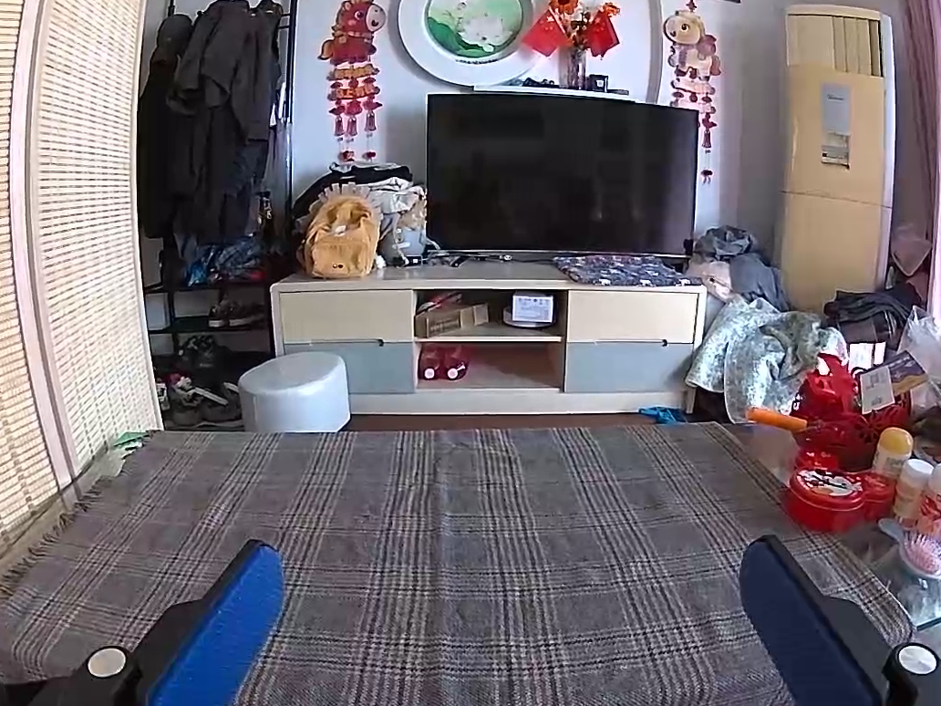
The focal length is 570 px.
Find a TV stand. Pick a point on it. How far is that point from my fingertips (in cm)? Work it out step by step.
Where the fingertips would meet: at (514, 533), depth ~ 13.1 cm
TV stand: at (617, 347), depth ~ 186.1 cm
Ahead = object depth - fingertip depth = 186.1 - 13.1 = 173.0 cm
Right of the fingertips ~ 34.1 cm
Down from the fingertips ~ -16.7 cm
Distance = sqrt(ahead**2 + right**2 + down**2) = sqrt(173.0**2 + 34.1**2 + (-16.7)**2) = 177.1 cm
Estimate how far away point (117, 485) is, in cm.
63.4
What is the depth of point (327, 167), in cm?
207.6
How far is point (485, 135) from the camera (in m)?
1.964
